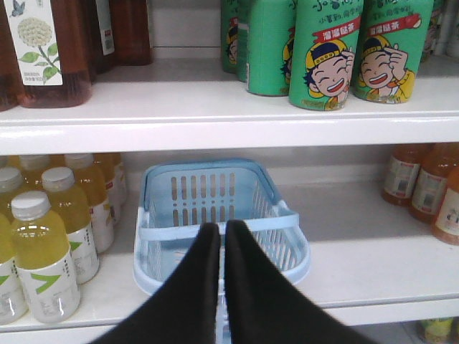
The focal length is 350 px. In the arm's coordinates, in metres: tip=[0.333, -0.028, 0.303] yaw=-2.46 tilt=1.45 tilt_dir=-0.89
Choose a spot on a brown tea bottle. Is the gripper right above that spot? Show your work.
Brown tea bottle: at (46, 50)
Where the gripper would land: below the picture
Gap right in the picture ≈ -0.173 m
Gap up in the picture ≈ 0.282 m
Picture right, in the arm's axes = (cos(yaw), sin(yaw)) = (cos(-2.46), sin(-2.46)) = (-0.777, -0.630)
Picture up, in the arm's axes = (-sin(yaw), cos(yaw)) = (0.630, -0.777)
Move = gap right × picture right + gap up × picture up = -0.173 × (-0.777, -0.630) + 0.282 × (0.630, -0.777) = (0.312, -0.110) m
Target = tip + move = (0.333, -0.028) + (0.312, -0.110) = (0.645, -0.138) m
Length of the move = √(0.312² + (-0.110)²) = 0.331 m
Lined up (within 0.02 m)? 0.331 ≥ 0.02, so no
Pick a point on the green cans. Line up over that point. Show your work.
Green cans: at (326, 54)
Where the gripper would land: below the picture
Gap right in the picture ≈ 0.111 m
Gap up in the picture ≈ 0.275 m
Picture right, in the arm's axes = (cos(yaw), sin(yaw)) = (cos(-2.46), sin(-2.46)) = (-0.777, -0.630)
Picture up, in the arm's axes = (-sin(yaw), cos(yaw)) = (0.630, -0.777)
Move = gap right × picture right + gap up × picture up = 0.111 × (-0.777, -0.630) + 0.275 × (0.630, -0.777) = (0.087, -0.284) m
Target = tip + move = (0.333, -0.028) + (0.087, -0.284) = (0.420, -0.312) m
Length of the move = √(0.087² + (-0.284)²) = 0.297 m
Lined up to begin with (within 0.02 m)? 0.297 ≥ 0.02, so no
